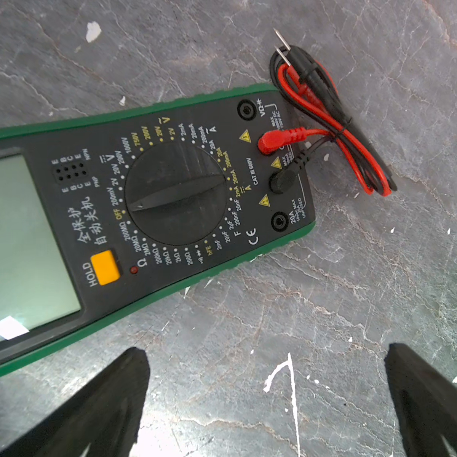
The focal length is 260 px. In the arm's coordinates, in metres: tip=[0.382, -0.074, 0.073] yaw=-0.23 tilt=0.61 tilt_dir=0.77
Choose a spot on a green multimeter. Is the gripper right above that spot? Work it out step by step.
Green multimeter: pixel (63, 221)
Going straight down, the gripper lands at: (231, 313)
Gap right in the image ≈ -0.075 m
Gap up in the image ≈ 0.049 m
Image right, in the arm's axes = (cos(yaw), sin(yaw)) = (cos(-0.23), sin(-0.23)) = (0.974, -0.228)
Image up, in the arm's axes = (-sin(yaw), cos(yaw)) = (0.228, 0.974)
Move = gap right * image right + gap up * image up = -0.075 * (0.974, -0.228) + 0.049 * (0.228, 0.974) = (-0.062, 0.065) m
New position = tip + move = (0.382, -0.074) + (-0.062, 0.065) = (0.320, -0.009) m
Distance to move = sqrt((-0.062)^2 + 0.065^2) = 0.090 m
Lined up (within 0.02 m)? 0.090 >= 0.02, so no
